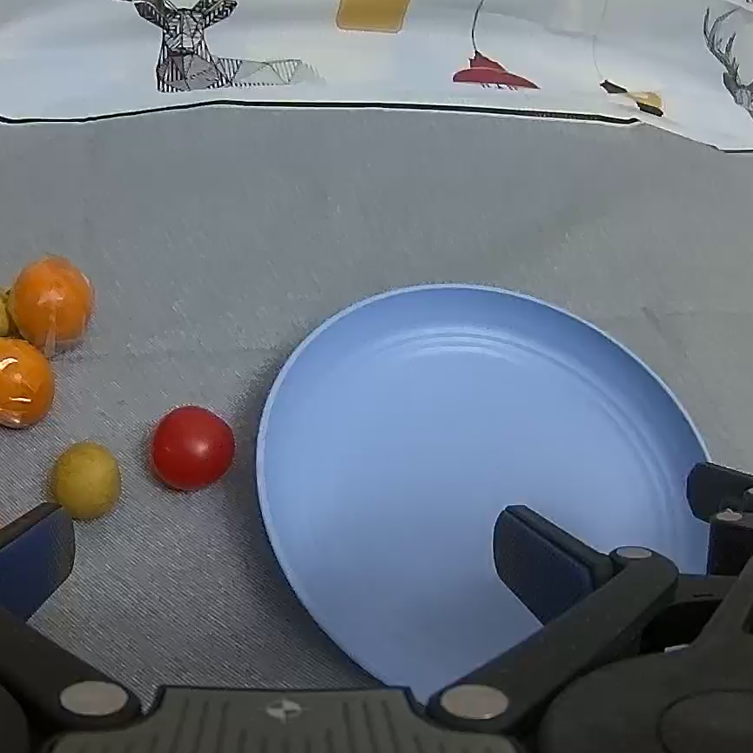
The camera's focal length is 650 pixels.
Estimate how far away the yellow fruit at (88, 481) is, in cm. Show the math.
True size ≈ 2.7 cm
Opposite edges: (62, 454), (112, 507)
Apparent size = sqrt((112 - 62)^2 + (507 - 454)^2) = 73 px
Depth = focal length * true size / apparent size = 650 * 2.7 / 73 = 24.0 cm
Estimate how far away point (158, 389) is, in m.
0.28
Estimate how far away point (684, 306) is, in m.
0.34
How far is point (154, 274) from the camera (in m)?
0.32
